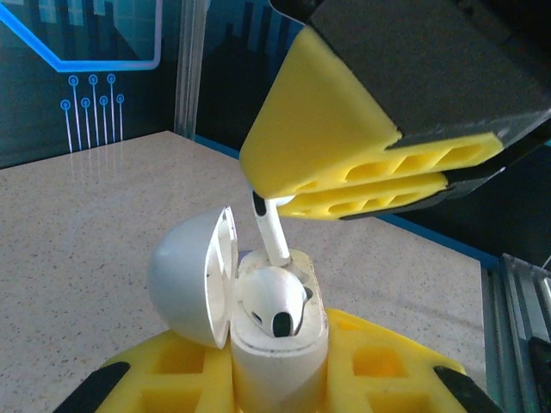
I'd like the distance from the camera to the case located at (267, 357). Measure in cm. Answer in a sentence.
The case located at (267, 357) sits 5.9 cm from the camera.
Does the spot at pixel (386, 323) appear closer to the camera than the spot at pixel (262, 35) in this picture?
Yes.
Camera-wise, the spot at pixel (355, 188) or the spot at pixel (479, 26), which is closer? Answer in a sentence.
From the camera's viewpoint, the closer of the spot at pixel (355, 188) and the spot at pixel (479, 26) is the spot at pixel (479, 26).
What's the camera depth reading for the spot at pixel (527, 175), in cm? Answer in a sentence.
In camera coordinates, the spot at pixel (527, 175) has a depth of 53.6 cm.
How far away from the viewer does the spot at pixel (107, 349) sit, in cm? Answer in a sentence.
The camera sees the spot at pixel (107, 349) at a depth of 29.7 cm.
Distance of the spot at pixel (455, 306) from the lens, in cm? Answer in a sentence.
The image puts the spot at pixel (455, 306) at a depth of 44.4 cm.
